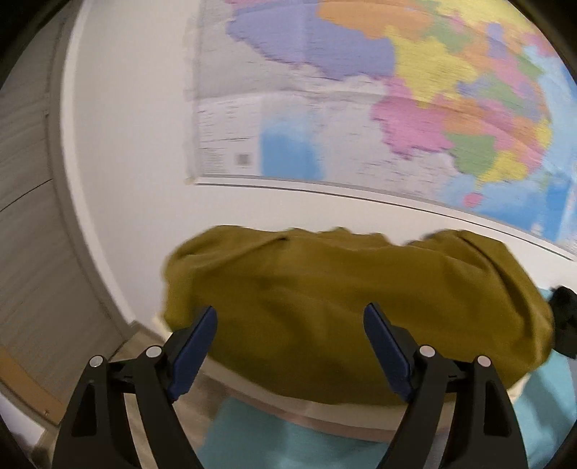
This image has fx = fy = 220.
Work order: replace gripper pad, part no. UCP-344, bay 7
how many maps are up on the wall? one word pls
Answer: One
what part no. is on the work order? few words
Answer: Part no. UCP-344
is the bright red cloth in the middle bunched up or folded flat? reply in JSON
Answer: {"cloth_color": "olive green, not red", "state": "bunched up"}
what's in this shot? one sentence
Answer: A bunched-up olive-green cloth sits in front of a white wall with a colorful map on it, with black gripper fingers along the bottom edge.
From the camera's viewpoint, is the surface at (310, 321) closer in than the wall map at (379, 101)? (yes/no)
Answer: yes
